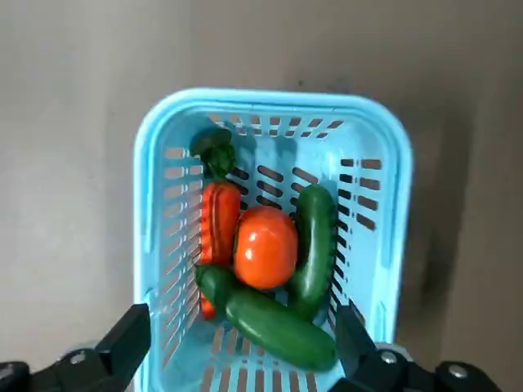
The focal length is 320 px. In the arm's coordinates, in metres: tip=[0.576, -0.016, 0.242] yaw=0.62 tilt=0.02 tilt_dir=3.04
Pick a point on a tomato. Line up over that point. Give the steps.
Tomato: pixel (265, 253)
Going straight down, the gripper lands at: (257, 236)
Gap right in the picture: about 0.009 m
Gap up in the picture: about -0.017 m
Picture right, in the arm's axes = (cos(yaw), sin(yaw)) = (cos(0.62), sin(0.62)) = (0.814, 0.581)
Picture up, in the arm's axes = (-sin(yaw), cos(yaw)) = (-0.581, 0.814)
Move = gap right * picture right + gap up * picture up = 0.009 * (0.814, 0.581) + (-0.017) * (-0.581, 0.814) = (0.017, -0.009) m
New position = tip + move = (0.576, -0.016) + (0.017, -0.009) = (0.593, -0.025) m
Distance to move = sqrt(0.017^2 + (-0.009)^2) = 0.019 m
Lined up to begin with (within 0.02 m)? 0.019 < 0.02, so yes
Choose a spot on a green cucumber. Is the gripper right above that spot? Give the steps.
Green cucumber: pixel (273, 327)
Going straight down, the gripper lands at: (257, 236)
Gap right in the picture: about 0.015 m
Gap up in the picture: about -0.092 m
Picture right, in the arm's axes = (cos(yaw), sin(yaw)) = (cos(0.62), sin(0.62)) = (0.814, 0.581)
Picture up, in the arm's axes = (-sin(yaw), cos(yaw)) = (-0.581, 0.814)
Move = gap right * picture right + gap up * picture up = 0.015 * (0.814, 0.581) + (-0.092) * (-0.581, 0.814) = (0.066, -0.066) m
New position = tip + move = (0.576, -0.016) + (0.066, -0.066) = (0.642, -0.082) m
Distance to move = sqrt(0.066^2 + (-0.066)^2) = 0.093 m
Lined up (within 0.02 m)? 0.093 >= 0.02, so no
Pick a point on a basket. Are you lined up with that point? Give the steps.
Basket: pixel (344, 143)
Going straight down, the gripper lands at: (257, 236)
Gap right in the picture: about 0.086 m
Gap up in the picture: about 0.090 m
Picture right, in the arm's axes = (cos(yaw), sin(yaw)) = (cos(0.62), sin(0.62)) = (0.814, 0.581)
Picture up, in the arm's axes = (-sin(yaw), cos(yaw)) = (-0.581, 0.814)
Move = gap right * picture right + gap up * picture up = 0.086 * (0.814, 0.581) + 0.090 * (-0.581, 0.814) = (0.018, 0.123) m
New position = tip + move = (0.576, -0.016) + (0.018, 0.123) = (0.594, 0.107) m
Distance to move = sqrt(0.018^2 + 0.123^2) = 0.124 m
Lined up (within 0.02 m)? 0.124 >= 0.02, so no
